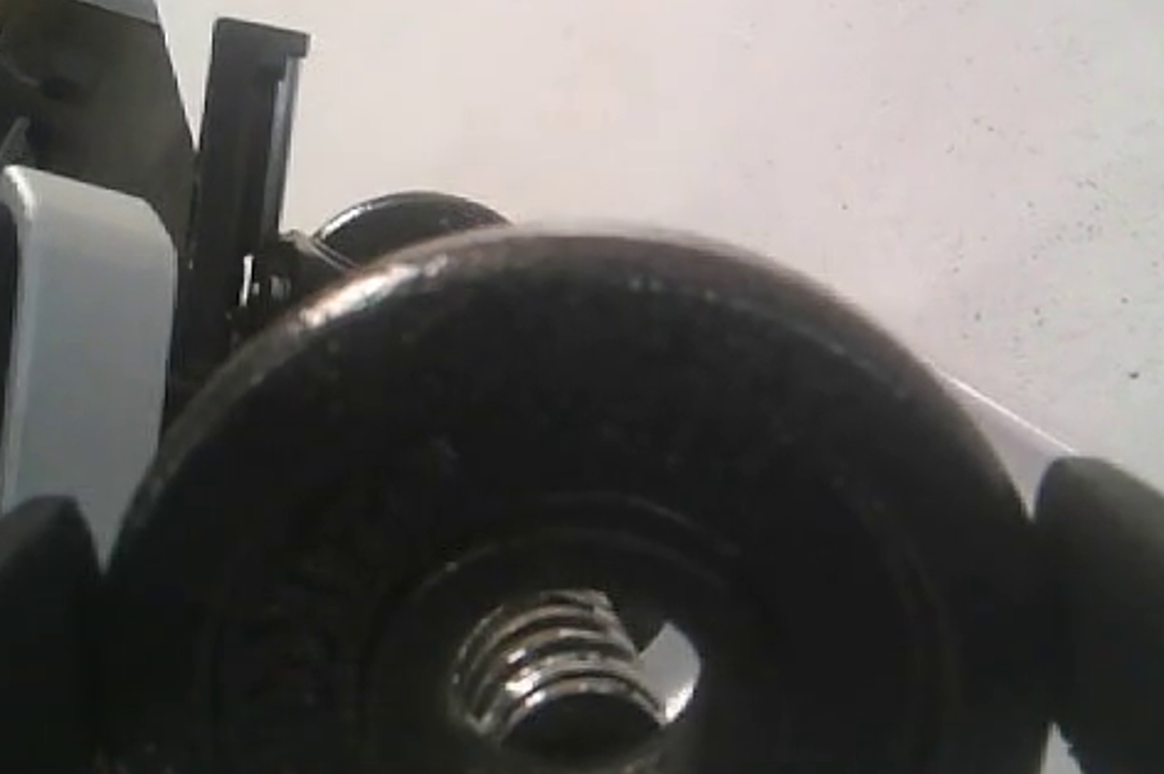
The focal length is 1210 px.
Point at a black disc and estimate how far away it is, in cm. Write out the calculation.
Pixel: (516, 415)
Edges: (107, 594), (1039, 594)
Span in pixels = 1039 - 107 = 932 px
True span: about 7.7 cm
Distance = focal length * true span / span in pixels = 1210 * 7.7 / 932 = 10.0 cm
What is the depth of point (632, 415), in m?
0.10
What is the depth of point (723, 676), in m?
0.10
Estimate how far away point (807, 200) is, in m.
0.35
